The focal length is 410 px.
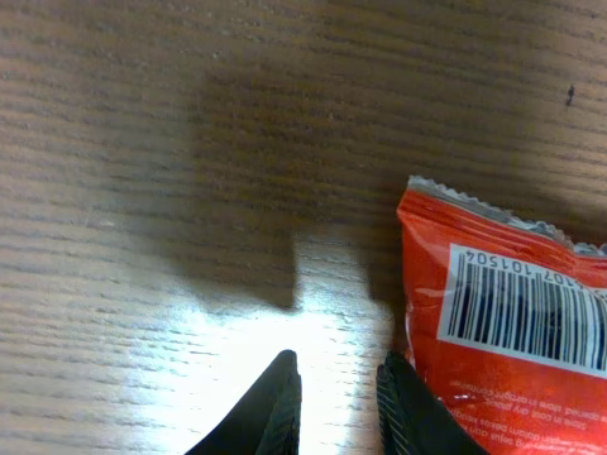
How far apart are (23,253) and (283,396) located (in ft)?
0.24

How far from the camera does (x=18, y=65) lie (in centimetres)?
9.1

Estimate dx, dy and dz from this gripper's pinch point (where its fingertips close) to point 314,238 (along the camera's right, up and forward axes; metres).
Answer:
(-0.004, 0.031, 0.009)

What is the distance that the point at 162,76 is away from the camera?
93 millimetres

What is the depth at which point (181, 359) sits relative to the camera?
0.371 feet

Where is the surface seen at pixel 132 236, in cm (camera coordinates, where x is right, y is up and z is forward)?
(-4.1, -0.2, 10.3)

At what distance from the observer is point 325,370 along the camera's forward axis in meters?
0.12

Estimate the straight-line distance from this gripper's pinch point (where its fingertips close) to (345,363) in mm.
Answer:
22

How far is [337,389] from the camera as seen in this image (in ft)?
0.39

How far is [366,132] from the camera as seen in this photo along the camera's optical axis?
97mm

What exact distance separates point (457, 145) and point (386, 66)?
26 mm

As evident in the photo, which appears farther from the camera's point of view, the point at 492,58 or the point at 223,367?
the point at 223,367

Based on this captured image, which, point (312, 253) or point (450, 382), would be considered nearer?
point (450, 382)

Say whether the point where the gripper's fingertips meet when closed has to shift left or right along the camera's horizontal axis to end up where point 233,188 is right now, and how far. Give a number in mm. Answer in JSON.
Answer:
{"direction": "left", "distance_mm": 23}

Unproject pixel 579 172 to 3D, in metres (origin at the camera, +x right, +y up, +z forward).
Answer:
(0.073, 0.014, 0.102)

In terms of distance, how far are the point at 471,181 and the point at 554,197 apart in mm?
24

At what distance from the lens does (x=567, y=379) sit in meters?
0.08

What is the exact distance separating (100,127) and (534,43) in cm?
10.2

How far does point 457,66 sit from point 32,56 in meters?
0.09

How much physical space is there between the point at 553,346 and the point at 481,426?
2.2 centimetres

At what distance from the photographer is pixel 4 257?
10.3 cm

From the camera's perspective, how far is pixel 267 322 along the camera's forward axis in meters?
0.11

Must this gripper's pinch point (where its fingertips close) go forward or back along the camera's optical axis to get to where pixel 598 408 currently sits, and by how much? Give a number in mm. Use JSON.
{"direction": "back", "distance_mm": 17}

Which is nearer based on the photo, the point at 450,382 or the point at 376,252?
the point at 450,382

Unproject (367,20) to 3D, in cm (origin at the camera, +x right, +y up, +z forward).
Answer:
(1.4, 4.6, 9.0)
